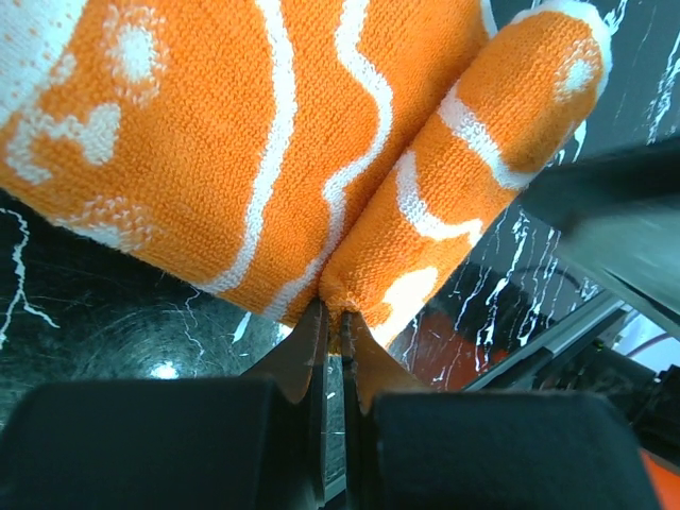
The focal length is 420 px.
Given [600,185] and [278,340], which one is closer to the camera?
[278,340]

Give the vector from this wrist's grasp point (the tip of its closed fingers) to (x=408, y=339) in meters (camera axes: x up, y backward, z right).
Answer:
(-0.024, -0.071, 0.038)

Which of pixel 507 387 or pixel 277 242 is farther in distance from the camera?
pixel 507 387

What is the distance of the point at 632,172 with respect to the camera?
0.413 feet

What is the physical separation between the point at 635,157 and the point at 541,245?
0.16 metres

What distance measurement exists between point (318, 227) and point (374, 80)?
1.82 inches

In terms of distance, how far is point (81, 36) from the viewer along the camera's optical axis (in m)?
0.07

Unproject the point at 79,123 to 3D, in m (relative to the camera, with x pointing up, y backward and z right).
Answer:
(0.025, -0.077, -0.049)

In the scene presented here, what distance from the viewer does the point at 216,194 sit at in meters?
0.10

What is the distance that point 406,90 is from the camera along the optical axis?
0.13 meters

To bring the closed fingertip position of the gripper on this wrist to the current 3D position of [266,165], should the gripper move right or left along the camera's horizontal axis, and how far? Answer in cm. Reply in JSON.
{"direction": "left", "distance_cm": 1.8}

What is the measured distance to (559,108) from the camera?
0.12 m

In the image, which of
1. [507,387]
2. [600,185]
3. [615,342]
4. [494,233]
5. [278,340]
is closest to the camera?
[278,340]

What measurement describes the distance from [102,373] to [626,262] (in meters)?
0.15

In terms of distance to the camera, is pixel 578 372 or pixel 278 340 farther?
pixel 578 372

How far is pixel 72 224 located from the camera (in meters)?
0.09

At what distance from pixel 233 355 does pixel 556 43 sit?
143 mm

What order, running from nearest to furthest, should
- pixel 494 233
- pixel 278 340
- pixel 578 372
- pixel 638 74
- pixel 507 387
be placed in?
pixel 278 340
pixel 494 233
pixel 638 74
pixel 507 387
pixel 578 372

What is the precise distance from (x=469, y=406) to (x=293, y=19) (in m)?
0.10

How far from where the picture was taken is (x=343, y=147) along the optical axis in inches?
4.84

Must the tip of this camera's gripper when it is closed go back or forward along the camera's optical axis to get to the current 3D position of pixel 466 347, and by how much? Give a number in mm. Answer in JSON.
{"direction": "forward", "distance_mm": 121}

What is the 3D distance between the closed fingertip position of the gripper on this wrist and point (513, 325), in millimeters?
206

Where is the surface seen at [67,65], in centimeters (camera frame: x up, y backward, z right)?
(3.5, -7.3, -4.9)

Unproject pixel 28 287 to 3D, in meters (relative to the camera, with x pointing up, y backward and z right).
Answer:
(-0.007, -0.100, -0.077)

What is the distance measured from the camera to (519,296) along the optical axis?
29.1 cm

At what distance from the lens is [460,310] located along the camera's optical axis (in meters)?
0.24

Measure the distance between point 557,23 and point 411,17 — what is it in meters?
0.04
